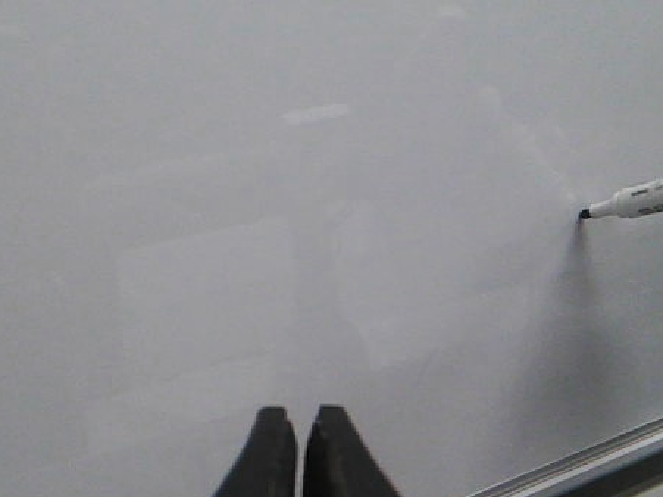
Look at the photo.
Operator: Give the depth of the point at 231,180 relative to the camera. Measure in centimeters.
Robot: 28.0 cm
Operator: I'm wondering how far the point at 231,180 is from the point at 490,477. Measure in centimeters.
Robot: 21.1 cm
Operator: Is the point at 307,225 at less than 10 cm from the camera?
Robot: no
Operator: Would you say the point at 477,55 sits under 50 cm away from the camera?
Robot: yes
